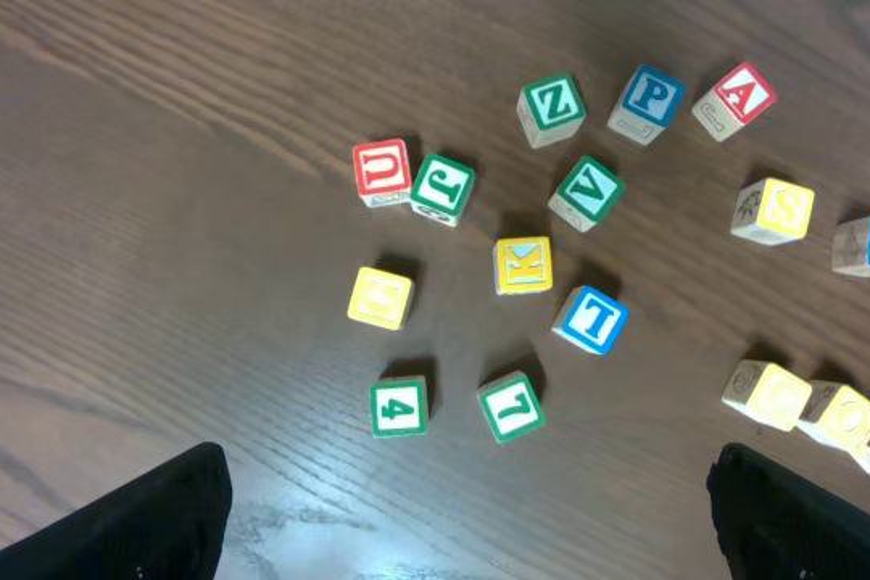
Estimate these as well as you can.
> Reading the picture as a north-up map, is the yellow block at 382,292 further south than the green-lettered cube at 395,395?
no
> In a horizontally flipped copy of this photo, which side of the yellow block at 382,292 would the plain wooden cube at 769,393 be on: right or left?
left
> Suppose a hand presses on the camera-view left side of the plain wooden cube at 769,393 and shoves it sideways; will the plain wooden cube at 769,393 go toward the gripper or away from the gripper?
away from the gripper
